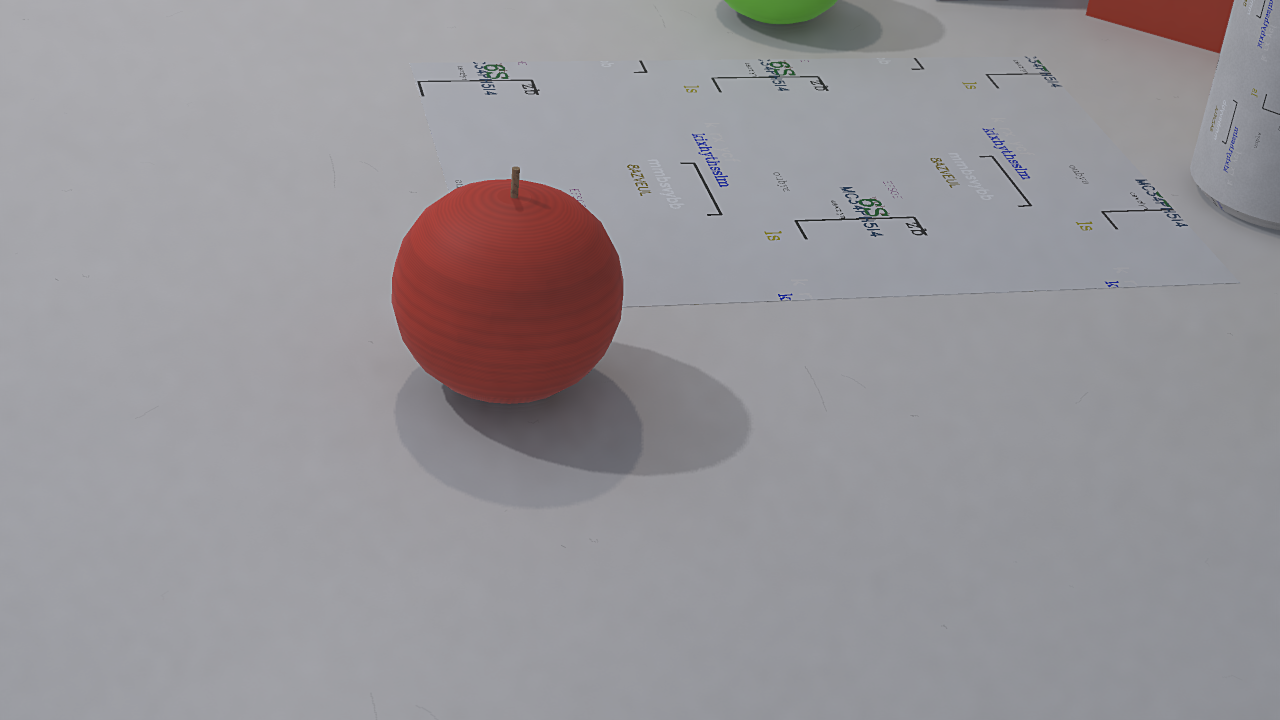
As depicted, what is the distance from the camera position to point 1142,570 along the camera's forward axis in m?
0.628

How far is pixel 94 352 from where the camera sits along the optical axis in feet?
2.223

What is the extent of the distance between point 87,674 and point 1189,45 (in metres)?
0.654

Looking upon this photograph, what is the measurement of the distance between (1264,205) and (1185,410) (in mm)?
153

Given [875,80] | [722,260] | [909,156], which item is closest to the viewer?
[722,260]

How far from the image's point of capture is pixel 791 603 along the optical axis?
0.599m

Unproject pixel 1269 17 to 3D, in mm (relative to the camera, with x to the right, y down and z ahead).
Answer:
(246, -134, 793)

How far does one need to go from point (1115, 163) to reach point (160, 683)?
496 millimetres

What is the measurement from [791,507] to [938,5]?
43.9 centimetres

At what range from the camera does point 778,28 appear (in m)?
0.962

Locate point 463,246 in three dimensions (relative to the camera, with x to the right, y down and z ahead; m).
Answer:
(-0.055, -0.035, 0.634)

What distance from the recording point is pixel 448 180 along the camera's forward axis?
80.3 centimetres

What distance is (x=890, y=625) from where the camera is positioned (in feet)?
1.951

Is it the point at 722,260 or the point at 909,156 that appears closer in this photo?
the point at 722,260

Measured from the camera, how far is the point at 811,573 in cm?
61.2

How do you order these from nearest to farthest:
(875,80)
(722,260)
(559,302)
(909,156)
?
1. (559,302)
2. (722,260)
3. (909,156)
4. (875,80)

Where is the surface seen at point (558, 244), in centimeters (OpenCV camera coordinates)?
(-2.6, -3.6, 63.8)

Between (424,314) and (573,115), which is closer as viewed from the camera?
(424,314)

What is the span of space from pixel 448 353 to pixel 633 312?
10.8 centimetres

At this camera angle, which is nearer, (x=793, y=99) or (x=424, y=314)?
(x=424, y=314)

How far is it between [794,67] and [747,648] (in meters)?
0.409

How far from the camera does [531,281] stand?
0.631 metres

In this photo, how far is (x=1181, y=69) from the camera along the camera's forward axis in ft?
3.166
